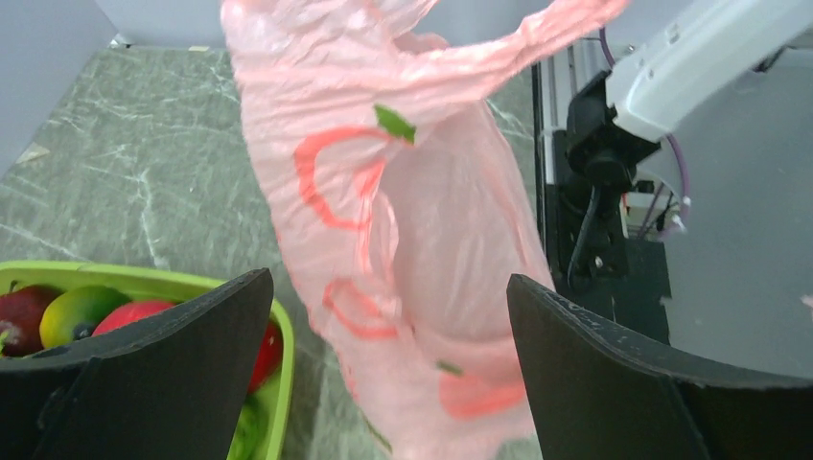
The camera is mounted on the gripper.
<question>You're trying to reach the red apple at (24,304). Move left or right?</question>
<answer>Left.</answer>
